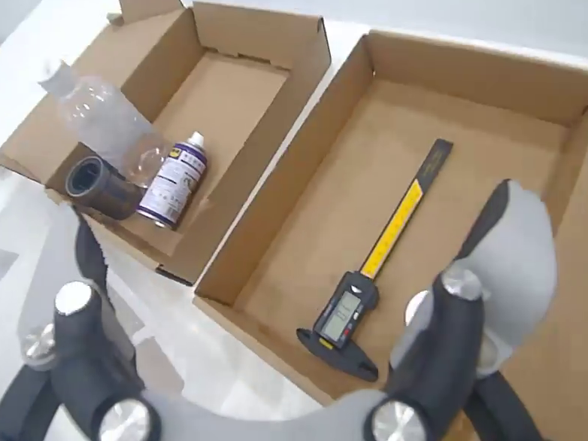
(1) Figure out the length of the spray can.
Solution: 11.3 cm
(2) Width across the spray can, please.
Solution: 4.4 cm
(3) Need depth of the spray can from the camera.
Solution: 39.4 cm
